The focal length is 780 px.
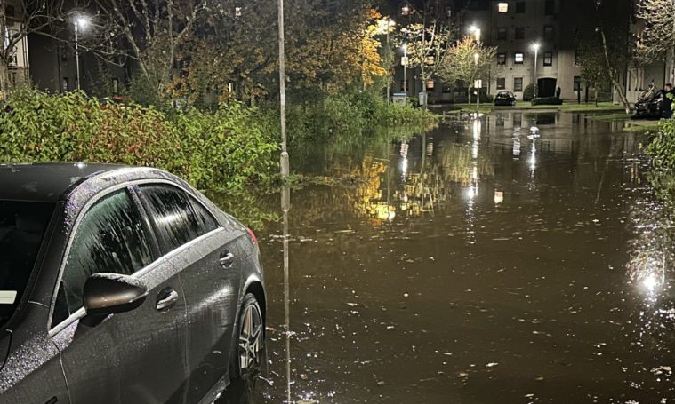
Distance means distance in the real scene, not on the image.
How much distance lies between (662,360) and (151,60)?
74.1 feet

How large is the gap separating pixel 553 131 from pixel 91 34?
21.3 m

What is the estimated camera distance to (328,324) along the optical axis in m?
6.94

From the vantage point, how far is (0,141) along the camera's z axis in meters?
13.1

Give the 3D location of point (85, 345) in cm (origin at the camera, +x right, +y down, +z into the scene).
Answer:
(-105, 60, 326)

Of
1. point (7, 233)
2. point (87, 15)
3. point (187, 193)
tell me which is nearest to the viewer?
point (7, 233)

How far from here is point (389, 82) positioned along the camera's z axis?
4704 centimetres

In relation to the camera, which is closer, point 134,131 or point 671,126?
point 134,131

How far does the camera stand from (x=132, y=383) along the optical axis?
3.57 meters

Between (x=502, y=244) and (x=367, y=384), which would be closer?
(x=367, y=384)

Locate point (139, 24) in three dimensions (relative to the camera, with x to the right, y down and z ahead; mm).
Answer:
(-9829, -8813, 38746)

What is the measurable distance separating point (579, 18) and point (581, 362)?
72933 millimetres

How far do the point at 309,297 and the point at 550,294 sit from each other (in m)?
2.42

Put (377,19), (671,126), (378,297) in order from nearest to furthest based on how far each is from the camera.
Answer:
(378,297) < (671,126) < (377,19)

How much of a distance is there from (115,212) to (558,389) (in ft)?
10.7

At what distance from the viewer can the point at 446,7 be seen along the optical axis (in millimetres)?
75559

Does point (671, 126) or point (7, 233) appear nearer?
point (7, 233)

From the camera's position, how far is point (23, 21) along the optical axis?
20540 millimetres

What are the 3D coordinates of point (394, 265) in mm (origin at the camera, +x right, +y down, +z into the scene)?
(668, 741, 9190)

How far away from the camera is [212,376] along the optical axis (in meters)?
4.66

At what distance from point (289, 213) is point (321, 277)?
435 cm

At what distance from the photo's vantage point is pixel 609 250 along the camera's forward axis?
9.85 m

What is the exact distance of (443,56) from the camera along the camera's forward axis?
6797cm
